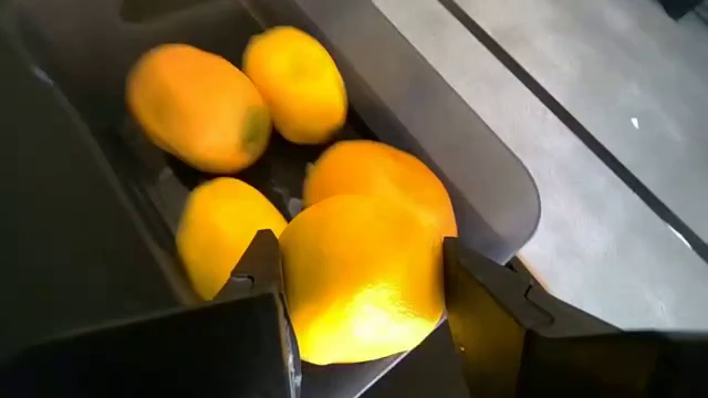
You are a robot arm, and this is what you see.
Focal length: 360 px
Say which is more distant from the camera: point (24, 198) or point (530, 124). point (530, 124)
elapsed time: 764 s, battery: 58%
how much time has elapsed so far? 764 seconds have elapsed.
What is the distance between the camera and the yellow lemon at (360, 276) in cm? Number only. 8.6
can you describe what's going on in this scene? a black gripper is holding a rounded yellow-orange fruit over a dark bin. more yellow and orange fruits are sitting in the bin, and there's a light grey surface with a dark line off to the right. the picture is a bit blurry.
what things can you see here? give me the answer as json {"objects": ["yellow and orange fruits", "dark bin", "black gripper jaws", "light grey surface"]}
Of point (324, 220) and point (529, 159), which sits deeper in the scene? point (529, 159)
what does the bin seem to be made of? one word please plastic
